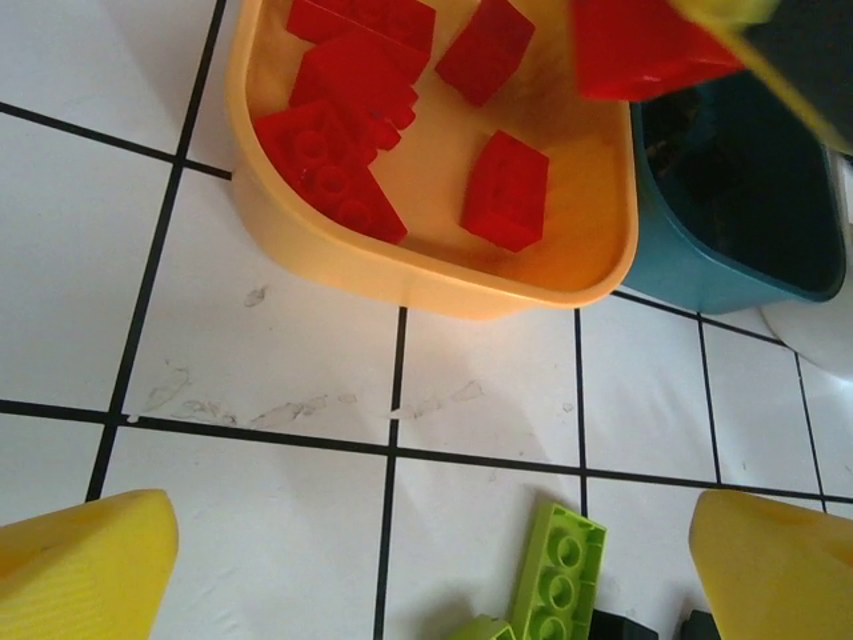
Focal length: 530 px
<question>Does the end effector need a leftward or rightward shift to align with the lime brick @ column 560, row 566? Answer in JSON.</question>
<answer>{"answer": "right"}</answer>
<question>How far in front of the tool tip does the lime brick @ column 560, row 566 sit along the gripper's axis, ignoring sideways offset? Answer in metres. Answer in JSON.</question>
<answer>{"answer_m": 0.084}</answer>
